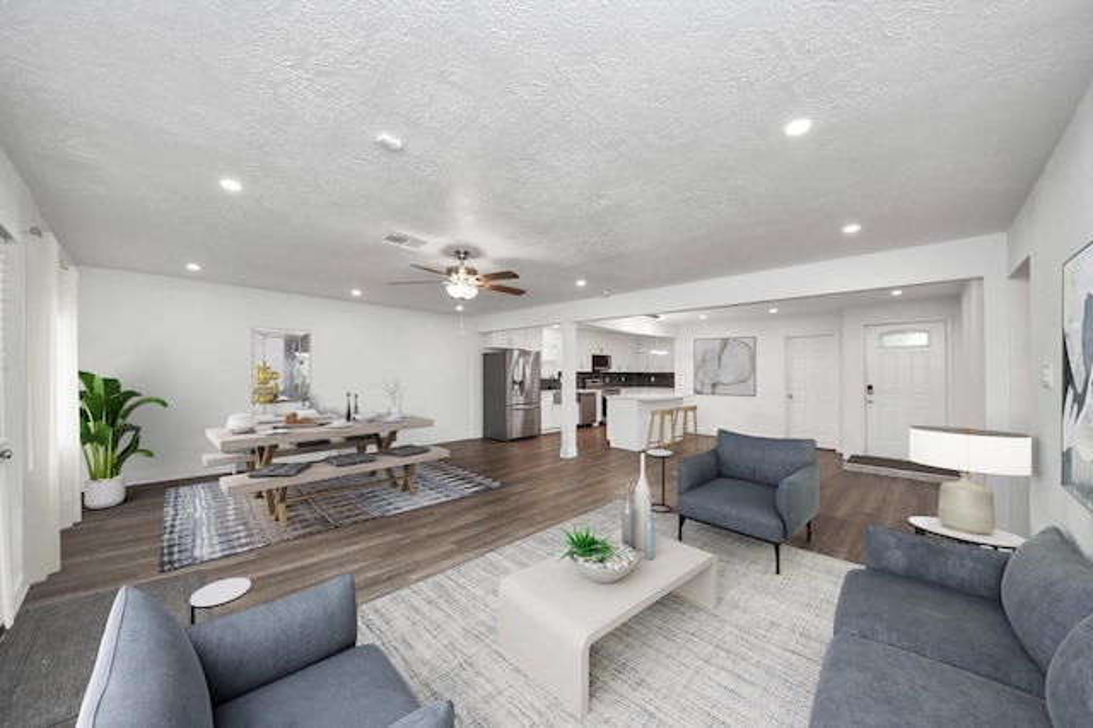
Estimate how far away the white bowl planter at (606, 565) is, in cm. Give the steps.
Opposite edges: (578, 572), (638, 557)
Actual span ≈ 28.6 cm
Apparent span = √((638 - 578)² + (572 - 557)²) = 62 px
Focal length ≈ 410 px
Depth = focal length · actual span / apparent span = 410 · 28.6 / 62 = 189.1 cm
